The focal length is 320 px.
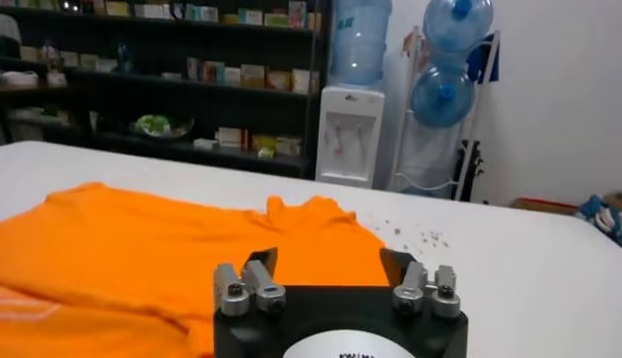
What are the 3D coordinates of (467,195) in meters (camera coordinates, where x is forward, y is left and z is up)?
(1.797, -0.869, -0.084)

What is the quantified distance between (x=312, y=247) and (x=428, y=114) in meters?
1.226

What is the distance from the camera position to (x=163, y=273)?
0.352m

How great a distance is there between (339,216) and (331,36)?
1.516m

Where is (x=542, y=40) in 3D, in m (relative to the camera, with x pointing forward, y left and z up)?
(1.598, -1.157, 0.708)

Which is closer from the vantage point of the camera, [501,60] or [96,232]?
[96,232]

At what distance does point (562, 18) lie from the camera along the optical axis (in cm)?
155.0

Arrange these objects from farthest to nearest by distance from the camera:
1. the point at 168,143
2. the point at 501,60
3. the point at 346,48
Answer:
the point at 168,143
the point at 501,60
the point at 346,48

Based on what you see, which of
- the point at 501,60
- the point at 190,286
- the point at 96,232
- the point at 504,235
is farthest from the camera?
the point at 501,60

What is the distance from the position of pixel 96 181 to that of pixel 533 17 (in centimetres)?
196.6

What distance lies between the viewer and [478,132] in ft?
5.926

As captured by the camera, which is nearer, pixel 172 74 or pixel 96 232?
pixel 96 232

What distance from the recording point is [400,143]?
5.805ft

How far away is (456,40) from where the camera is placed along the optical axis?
130.7cm

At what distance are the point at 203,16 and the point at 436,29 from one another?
3.946 feet

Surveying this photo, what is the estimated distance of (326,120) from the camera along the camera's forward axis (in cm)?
157.0

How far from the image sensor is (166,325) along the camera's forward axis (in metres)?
0.287

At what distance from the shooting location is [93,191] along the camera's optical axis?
1.719ft

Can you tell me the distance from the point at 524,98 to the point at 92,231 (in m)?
1.988

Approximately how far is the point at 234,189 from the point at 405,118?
3.982 ft

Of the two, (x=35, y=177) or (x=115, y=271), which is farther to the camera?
(x=35, y=177)

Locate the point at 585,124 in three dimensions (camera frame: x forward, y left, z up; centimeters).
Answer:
(168.3, -144.6, 29.9)

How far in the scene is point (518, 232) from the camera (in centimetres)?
50.6
